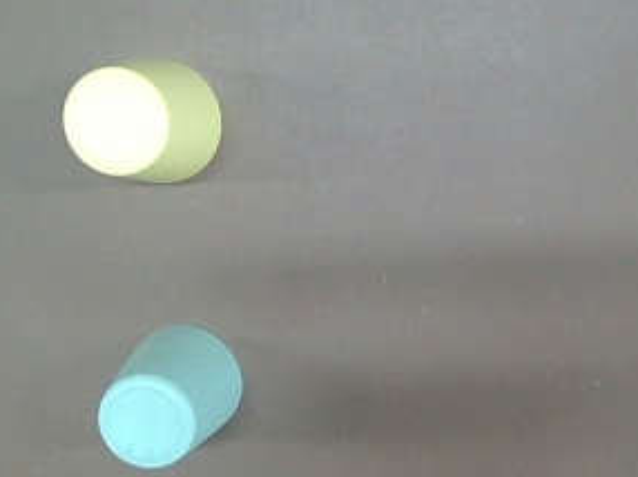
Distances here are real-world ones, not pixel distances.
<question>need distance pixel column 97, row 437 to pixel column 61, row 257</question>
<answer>4.9 inches.</answer>
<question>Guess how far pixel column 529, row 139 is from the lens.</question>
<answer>20.8 inches.</answer>
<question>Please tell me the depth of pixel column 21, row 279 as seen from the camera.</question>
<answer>22.9 inches.</answer>
